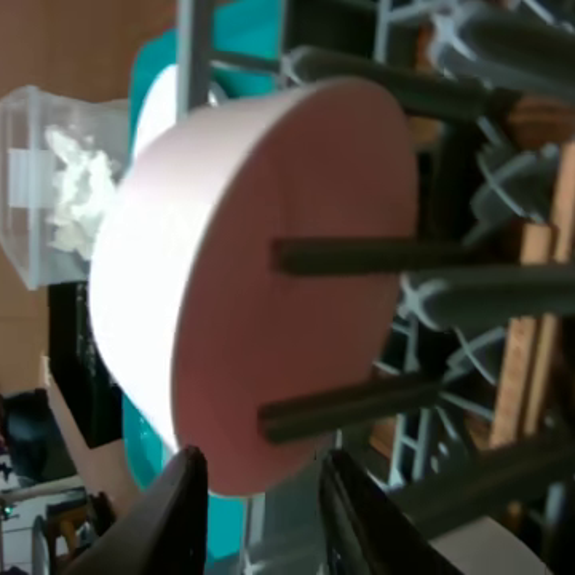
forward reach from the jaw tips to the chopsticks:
6.0 cm
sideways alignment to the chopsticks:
right by 7.7 cm
